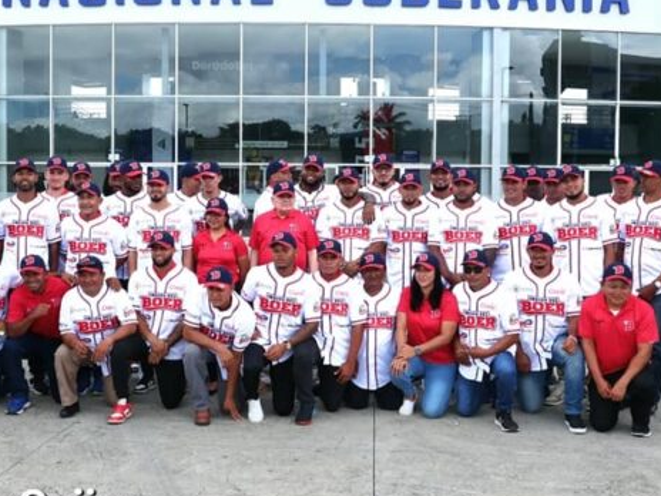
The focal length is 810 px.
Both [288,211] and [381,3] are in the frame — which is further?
[381,3]

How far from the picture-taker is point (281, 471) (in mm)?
4984

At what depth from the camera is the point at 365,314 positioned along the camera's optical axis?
643cm

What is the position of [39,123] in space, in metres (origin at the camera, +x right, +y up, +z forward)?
(-7.60, 3.25, 20.68)

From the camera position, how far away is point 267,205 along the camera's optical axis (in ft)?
25.7

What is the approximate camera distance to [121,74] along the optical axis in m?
20.3

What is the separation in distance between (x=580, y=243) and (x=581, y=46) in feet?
51.5

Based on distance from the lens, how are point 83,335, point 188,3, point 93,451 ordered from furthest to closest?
1. point 188,3
2. point 83,335
3. point 93,451

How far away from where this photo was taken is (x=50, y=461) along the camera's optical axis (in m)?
5.05

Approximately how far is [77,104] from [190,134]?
305 cm

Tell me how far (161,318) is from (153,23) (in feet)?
49.8

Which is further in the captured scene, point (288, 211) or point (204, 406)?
point (288, 211)

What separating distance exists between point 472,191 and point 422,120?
1425 cm

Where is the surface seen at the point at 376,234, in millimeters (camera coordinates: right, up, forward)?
(410, 123, 7265)

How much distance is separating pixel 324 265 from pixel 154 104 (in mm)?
15292

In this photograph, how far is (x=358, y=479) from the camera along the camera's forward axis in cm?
486

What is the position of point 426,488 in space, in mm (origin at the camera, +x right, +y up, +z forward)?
(550, -1380, 4746)

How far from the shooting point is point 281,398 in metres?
6.28

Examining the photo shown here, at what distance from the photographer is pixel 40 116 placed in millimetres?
20671

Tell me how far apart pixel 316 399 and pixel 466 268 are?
5.46 ft

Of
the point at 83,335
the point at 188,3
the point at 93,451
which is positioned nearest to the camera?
the point at 93,451

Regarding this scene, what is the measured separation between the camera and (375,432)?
19.2 feet
